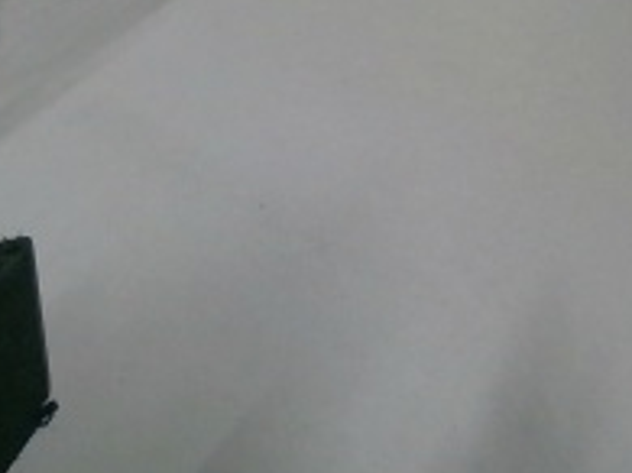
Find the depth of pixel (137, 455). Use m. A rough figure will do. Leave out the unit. 0.13
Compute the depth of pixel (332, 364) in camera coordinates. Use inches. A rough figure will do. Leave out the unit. 6
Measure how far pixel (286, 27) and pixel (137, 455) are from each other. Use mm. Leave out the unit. 133
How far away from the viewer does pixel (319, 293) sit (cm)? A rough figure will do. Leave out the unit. 15
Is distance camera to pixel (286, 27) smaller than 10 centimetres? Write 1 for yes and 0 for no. 0
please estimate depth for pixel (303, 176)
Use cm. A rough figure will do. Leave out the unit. 17
